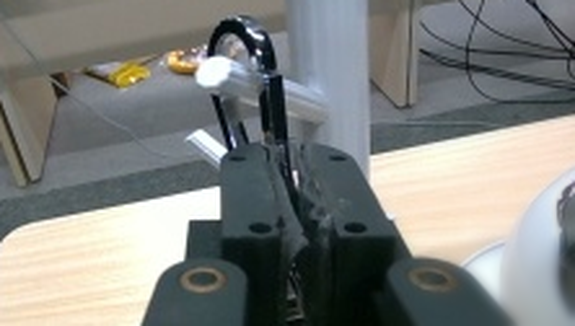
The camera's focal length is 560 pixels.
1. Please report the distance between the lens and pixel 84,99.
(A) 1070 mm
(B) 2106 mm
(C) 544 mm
(B) 2106 mm
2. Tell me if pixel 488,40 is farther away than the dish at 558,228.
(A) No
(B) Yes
(B) Yes
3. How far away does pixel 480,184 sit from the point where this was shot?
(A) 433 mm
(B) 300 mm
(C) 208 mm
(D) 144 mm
(A) 433 mm
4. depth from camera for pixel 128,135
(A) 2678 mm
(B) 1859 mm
(B) 1859 mm
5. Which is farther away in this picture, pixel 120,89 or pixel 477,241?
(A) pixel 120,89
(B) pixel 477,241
(A) pixel 120,89
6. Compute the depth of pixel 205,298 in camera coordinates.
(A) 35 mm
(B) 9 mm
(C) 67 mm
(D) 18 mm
(C) 67 mm
